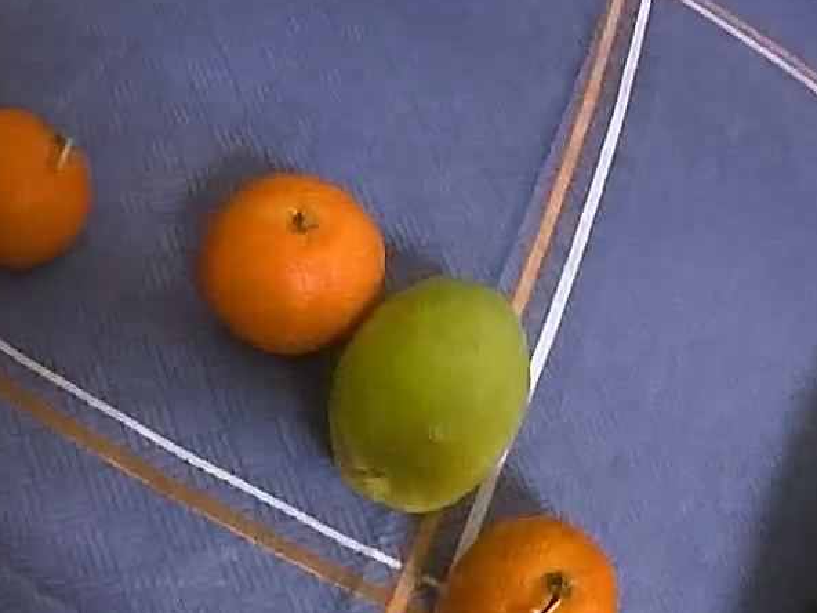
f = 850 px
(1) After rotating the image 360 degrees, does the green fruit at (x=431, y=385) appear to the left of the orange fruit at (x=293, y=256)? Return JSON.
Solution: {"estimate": "no"}
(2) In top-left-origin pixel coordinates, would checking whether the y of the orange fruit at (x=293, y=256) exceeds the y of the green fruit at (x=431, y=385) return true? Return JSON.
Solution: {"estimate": "no"}
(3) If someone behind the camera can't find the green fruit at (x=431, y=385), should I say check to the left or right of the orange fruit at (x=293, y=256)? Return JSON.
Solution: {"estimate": "right"}
